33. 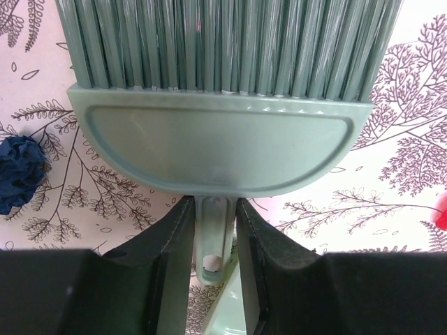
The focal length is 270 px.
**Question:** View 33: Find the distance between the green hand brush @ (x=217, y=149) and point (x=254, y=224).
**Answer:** 37 millimeters

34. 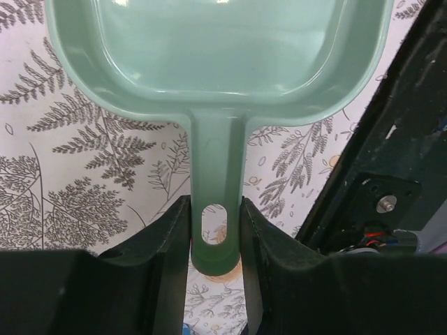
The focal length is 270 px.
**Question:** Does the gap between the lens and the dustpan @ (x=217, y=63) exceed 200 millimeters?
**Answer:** No

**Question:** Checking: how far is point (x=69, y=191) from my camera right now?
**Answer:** Maybe 183 millimeters.

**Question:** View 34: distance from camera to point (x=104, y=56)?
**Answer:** About 128 millimeters.

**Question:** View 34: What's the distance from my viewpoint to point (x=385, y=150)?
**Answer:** The camera is 225 millimeters from point (x=385, y=150).

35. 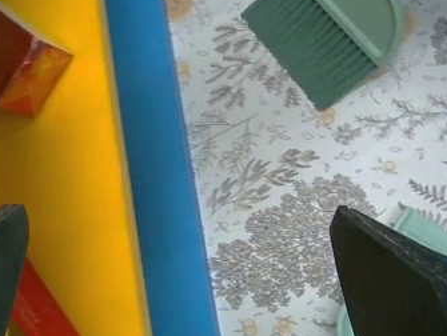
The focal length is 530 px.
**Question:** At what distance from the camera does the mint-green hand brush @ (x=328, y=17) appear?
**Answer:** That's 426 millimeters.

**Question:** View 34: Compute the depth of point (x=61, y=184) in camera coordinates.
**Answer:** It's about 179 millimeters away.

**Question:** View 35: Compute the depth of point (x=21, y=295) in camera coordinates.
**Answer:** The depth is 333 millimeters.

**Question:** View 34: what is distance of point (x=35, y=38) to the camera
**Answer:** Depth: 136 millimeters.

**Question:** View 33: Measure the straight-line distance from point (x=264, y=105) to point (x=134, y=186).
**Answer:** It's about 81 millimeters.

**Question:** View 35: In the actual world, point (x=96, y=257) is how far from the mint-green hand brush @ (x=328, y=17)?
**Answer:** That's roughly 261 millimeters.

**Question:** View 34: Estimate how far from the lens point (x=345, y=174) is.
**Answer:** Point (x=345, y=174) sits about 231 millimeters away.

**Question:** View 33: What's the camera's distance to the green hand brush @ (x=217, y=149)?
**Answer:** Roughly 119 millimeters.

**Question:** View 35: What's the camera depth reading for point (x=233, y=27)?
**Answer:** Point (x=233, y=27) sits about 482 millimeters away.

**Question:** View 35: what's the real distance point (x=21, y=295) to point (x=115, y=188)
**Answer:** Just about 92 millimeters.

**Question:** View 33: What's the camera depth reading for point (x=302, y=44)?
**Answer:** I'd say 95 millimeters.

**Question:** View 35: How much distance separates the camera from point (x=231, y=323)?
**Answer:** Point (x=231, y=323) sits about 463 millimeters away.

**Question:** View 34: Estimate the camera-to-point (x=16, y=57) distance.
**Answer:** It's roughly 139 millimeters from the lens.

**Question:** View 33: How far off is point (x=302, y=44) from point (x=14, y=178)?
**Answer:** It's about 133 millimeters.

